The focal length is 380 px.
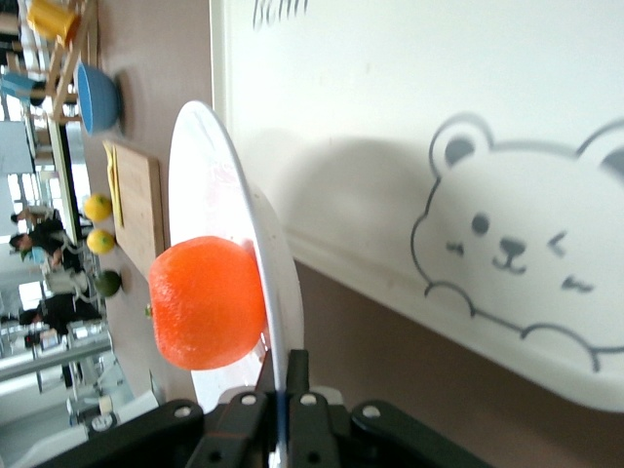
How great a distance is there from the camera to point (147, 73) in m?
0.569

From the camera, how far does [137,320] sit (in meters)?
0.944

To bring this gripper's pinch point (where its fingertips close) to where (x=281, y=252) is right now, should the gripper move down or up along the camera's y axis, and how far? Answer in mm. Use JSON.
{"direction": "up", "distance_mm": 52}

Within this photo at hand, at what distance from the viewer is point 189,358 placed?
188 mm

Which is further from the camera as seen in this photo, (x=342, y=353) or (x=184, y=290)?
(x=342, y=353)

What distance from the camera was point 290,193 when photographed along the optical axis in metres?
0.314

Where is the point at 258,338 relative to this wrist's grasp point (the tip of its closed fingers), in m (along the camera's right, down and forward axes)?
(-0.020, -0.003, 0.042)

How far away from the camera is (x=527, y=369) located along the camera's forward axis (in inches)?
6.99

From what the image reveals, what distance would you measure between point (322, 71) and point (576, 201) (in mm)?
178

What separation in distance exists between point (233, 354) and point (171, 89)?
42.7 cm

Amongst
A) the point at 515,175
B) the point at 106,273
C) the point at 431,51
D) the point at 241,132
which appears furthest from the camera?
the point at 106,273

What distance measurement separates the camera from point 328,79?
25.5 cm

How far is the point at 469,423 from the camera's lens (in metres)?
0.210

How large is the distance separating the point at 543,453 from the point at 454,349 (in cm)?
6.0

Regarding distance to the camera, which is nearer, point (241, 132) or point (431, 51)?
point (431, 51)

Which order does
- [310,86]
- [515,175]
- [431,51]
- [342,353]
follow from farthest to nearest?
[342,353]
[310,86]
[431,51]
[515,175]

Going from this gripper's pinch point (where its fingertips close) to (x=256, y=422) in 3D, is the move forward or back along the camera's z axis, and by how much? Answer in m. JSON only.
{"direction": "back", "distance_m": 0.058}

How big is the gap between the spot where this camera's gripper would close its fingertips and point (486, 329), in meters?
0.102

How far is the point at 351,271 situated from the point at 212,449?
0.187m

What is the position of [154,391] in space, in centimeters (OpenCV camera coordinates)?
(-39.9, 38.9, 93.4)

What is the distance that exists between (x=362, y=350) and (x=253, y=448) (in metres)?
0.186

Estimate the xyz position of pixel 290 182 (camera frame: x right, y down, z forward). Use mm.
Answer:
(-20, -43, 311)

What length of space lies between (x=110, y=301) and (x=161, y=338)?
1273 millimetres

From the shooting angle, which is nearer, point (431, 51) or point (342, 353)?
point (431, 51)

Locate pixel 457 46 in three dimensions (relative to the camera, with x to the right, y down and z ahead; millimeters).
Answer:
(69, -91, 180)

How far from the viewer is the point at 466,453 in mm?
93

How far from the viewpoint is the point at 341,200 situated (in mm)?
263
